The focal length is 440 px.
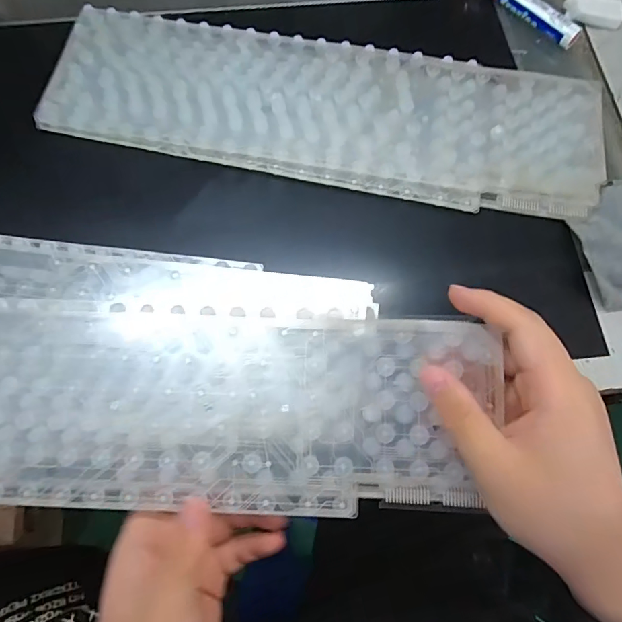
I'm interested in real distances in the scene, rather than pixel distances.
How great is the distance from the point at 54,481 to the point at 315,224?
22.2 centimetres

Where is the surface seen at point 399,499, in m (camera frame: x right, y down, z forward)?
(0.049, 0.105, 0.243)

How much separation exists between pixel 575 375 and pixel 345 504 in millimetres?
137

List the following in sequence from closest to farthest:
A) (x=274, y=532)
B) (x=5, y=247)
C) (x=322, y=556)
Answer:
1. (x=274, y=532)
2. (x=5, y=247)
3. (x=322, y=556)

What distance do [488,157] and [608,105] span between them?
0.412 ft

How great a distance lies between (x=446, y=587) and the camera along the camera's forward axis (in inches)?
21.04

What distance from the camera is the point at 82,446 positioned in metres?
0.258

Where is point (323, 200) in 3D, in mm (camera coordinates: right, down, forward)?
(9, -78, 309)

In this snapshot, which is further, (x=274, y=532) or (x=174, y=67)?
(x=174, y=67)

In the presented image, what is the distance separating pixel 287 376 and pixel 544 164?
0.768ft

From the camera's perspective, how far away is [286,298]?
0.919ft

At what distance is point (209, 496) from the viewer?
24.7 centimetres

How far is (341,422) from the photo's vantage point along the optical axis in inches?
10.09

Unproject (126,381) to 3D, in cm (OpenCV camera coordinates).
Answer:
(-11.1, 4.2, 26.7)

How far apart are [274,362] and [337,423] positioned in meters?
0.053

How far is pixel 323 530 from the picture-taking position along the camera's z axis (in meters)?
0.592

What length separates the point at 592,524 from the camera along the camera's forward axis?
0.195m

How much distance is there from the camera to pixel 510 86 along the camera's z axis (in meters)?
0.331

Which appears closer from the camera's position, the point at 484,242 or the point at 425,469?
the point at 425,469

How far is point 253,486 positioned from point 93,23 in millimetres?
378

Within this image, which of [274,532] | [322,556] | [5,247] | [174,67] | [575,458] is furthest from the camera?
[322,556]

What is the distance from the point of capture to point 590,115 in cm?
32.0
